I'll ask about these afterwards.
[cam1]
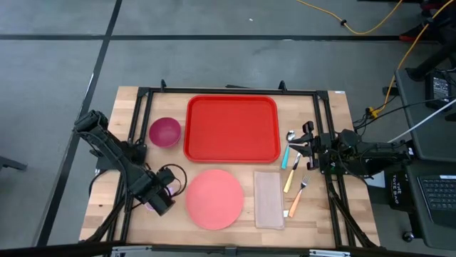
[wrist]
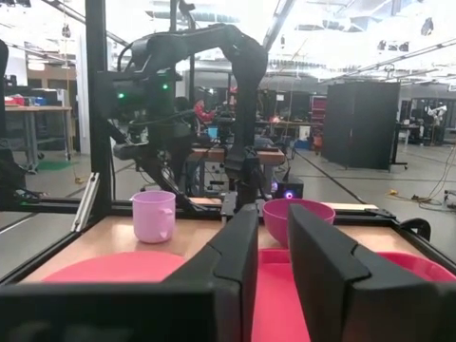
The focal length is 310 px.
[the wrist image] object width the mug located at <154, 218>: 83 millimeters
